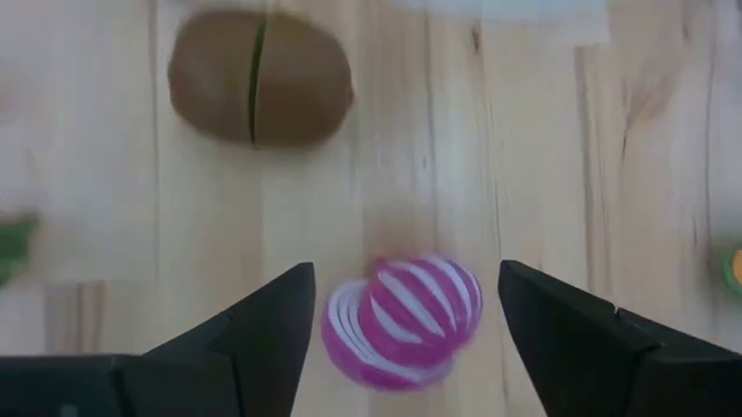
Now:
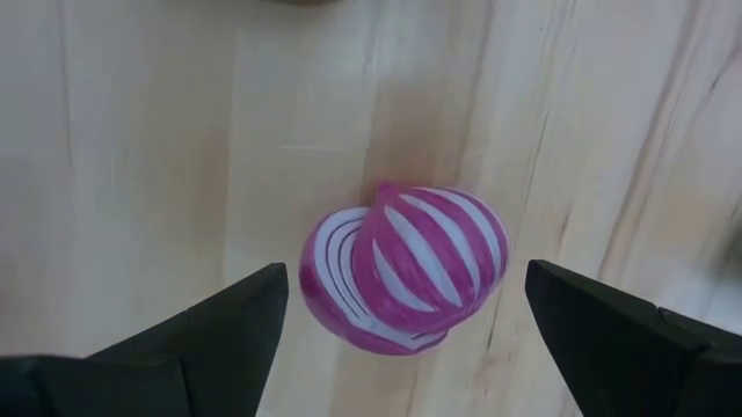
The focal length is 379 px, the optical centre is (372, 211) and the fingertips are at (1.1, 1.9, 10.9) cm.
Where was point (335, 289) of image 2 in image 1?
[348, 338]
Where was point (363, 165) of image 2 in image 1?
[362, 245]
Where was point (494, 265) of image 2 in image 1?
[465, 304]
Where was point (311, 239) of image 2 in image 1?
[326, 304]
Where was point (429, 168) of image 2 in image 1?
[413, 243]
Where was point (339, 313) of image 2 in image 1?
[352, 355]
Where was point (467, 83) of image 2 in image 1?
[428, 182]
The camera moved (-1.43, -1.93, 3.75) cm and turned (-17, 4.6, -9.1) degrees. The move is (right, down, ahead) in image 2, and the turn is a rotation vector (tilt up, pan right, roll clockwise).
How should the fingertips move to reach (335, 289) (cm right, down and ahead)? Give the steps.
In image 1: (348, 338)
Lens distortion: small
Without the rotation = (348, 338) rotated by (17, -4.6, 9.1) degrees = (309, 215)
Shift in y = 215 − 289 = -74 px
Pixels from centre = 215 − 211 = 4 px
Depth = (focal length × move down − pixels from centre × move ahead) ÷ shift = (379 × (-1.93) − 4 × 3.75) ÷ (-74) = (-731.47 − 15) ÷ (-74) = -746.47 ÷ (-74) = 10.1 cm
Right of the camera = (x − centre x) × depth ÷ focal length = (335 − 372) × 10.1 ÷ 379 = -1.0 cm
Down from the camera = (y − centre y) × depth ÷ focal length = (289 − 211) × 10.1 ÷ 379 = 2.1 cm
Offset = (right, down, depth) − fingertips = (-1.0, 2.1, 10.1) − (1.1, 1.9, 10.9) = (-2.1, 0.2, -0.8) cm
Between the fingers? maybe
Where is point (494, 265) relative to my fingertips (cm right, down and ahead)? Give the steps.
In image 1: (465, 304)
Lens distortion: small
Without the rotation = (465, 304) rotated by (17, -4.6, 9.1) degrees = (424, 200)
Shift in x = 424 − 494 = -70 px
Pixels from centre = 424 − 372 = 52 px
Depth = (focal length × move right − pixels from centre × move ahead) ÷ shift = (379 × (-1.43) − 52 × 3.75) ÷ (-70) = (-541.97 − 195) ÷ (-70) = -736.97 ÷ (-70) = 10.5 cm
Right of the camera = (x − centre x) × depth ÷ focal length = (494 − 372) × 10.5 ÷ 379 = 3.4 cm
Down from the camera = (y − centre y) × depth ÷ focal length = (265 − 211) × 10.5 ÷ 379 = 1.5 cm
Offset = (right, down, depth) − fingertips = (3.4, 1.5, 10.5) − (1.1, 1.9, 10.9) = (2.3, -0.4, -0.4) cm
Between the fingers? maybe
